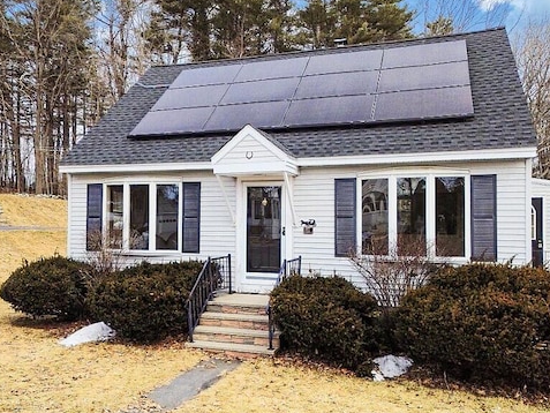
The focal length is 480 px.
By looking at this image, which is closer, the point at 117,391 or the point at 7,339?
the point at 117,391

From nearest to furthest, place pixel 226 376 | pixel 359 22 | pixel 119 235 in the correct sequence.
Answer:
pixel 226 376 → pixel 119 235 → pixel 359 22

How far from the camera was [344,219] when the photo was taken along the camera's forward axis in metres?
8.53

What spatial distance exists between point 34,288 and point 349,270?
5715mm

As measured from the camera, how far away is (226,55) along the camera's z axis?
77.9ft

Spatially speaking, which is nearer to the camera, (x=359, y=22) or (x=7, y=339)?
(x=7, y=339)

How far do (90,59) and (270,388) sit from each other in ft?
75.3

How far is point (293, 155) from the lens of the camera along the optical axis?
875 centimetres

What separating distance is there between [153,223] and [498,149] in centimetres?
634

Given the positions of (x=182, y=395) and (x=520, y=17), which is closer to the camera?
(x=182, y=395)

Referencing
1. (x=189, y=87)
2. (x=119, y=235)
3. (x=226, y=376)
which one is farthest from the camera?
(x=189, y=87)

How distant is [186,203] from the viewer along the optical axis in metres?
9.42

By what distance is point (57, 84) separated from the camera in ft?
90.9

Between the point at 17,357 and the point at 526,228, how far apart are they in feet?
26.3

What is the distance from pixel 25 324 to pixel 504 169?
898cm

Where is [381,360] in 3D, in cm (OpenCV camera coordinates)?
(148, 216, 677)

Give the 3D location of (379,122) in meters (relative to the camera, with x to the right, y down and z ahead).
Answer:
(1.93, -1.54, 8.98)

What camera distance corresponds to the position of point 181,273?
815 centimetres

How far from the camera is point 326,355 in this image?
22.8 feet

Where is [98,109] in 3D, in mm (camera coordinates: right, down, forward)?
(-9960, -5492, 26717)

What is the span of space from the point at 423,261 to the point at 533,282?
1.68 meters

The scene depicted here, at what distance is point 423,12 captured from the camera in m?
23.7

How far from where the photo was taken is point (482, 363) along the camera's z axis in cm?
590
